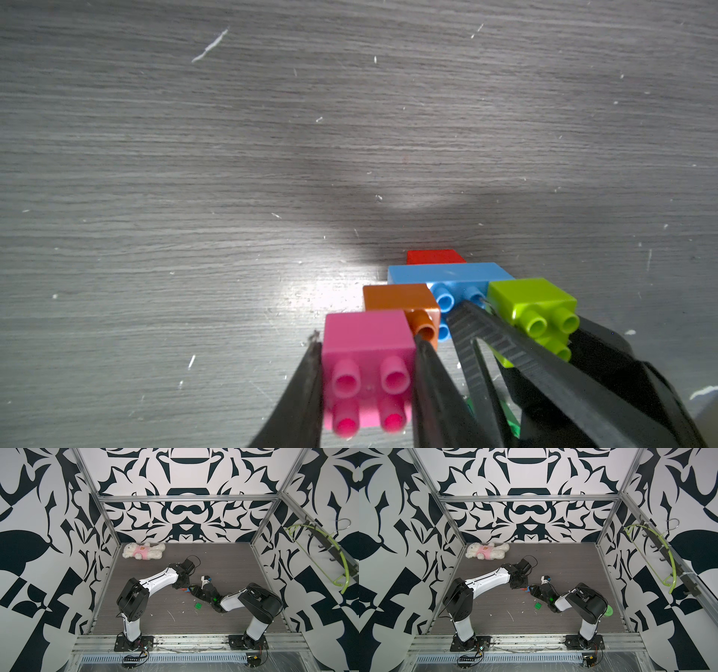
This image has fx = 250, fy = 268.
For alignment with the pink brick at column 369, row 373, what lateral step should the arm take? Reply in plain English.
It's 1 mm to the right.
